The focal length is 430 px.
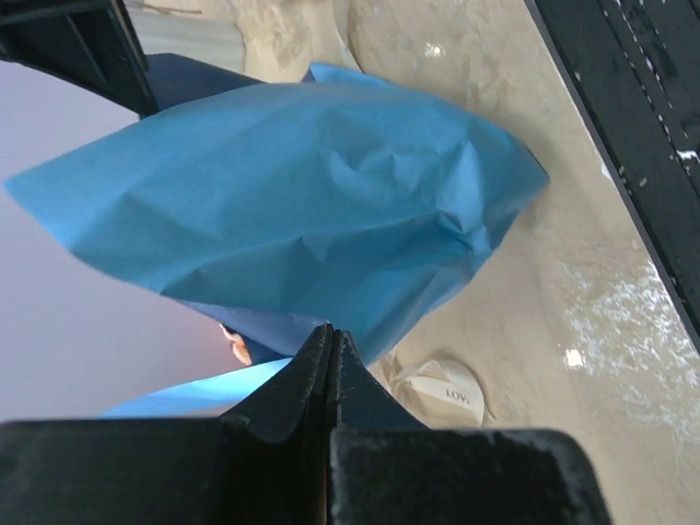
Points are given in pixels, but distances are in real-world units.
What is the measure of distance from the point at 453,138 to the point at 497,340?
22.5 centimetres

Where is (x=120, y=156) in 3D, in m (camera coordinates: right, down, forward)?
(-0.120, -0.055, 0.215)

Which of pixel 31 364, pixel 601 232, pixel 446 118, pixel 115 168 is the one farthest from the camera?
pixel 31 364

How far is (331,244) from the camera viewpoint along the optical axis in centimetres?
20.7

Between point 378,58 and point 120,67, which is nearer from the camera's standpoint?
point 120,67

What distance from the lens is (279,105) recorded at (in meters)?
0.25

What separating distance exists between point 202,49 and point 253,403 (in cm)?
61.8

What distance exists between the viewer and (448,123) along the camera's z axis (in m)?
0.29

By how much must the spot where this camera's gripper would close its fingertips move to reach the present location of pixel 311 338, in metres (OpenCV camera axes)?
(-0.006, -0.003, -0.020)

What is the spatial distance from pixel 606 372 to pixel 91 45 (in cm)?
43.6

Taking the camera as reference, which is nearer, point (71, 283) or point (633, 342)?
point (633, 342)

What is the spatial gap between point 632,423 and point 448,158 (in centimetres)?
26.7

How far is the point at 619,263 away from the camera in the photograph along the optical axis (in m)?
0.32

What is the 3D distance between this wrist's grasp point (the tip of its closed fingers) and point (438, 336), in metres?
0.35

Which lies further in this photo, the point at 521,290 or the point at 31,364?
the point at 31,364

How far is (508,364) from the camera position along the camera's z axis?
418 mm

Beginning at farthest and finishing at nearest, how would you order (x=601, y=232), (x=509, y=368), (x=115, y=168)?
(x=509, y=368)
(x=601, y=232)
(x=115, y=168)

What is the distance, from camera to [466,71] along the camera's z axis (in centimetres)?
37.6

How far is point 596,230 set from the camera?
0.33 m

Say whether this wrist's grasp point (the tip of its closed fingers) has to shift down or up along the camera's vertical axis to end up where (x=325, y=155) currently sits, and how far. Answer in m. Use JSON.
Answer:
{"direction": "up", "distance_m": 0.086}

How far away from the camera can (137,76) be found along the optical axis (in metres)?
0.27

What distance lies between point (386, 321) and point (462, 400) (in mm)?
327

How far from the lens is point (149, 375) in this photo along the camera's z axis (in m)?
0.73

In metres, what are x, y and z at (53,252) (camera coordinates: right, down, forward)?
(-0.509, -0.023, 0.706)

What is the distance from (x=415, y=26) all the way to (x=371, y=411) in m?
0.42

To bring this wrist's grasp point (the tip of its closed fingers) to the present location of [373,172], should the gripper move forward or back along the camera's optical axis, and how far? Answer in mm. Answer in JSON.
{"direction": "forward", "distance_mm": 97}

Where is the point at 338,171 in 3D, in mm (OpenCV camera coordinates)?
(-10, -53, 237)
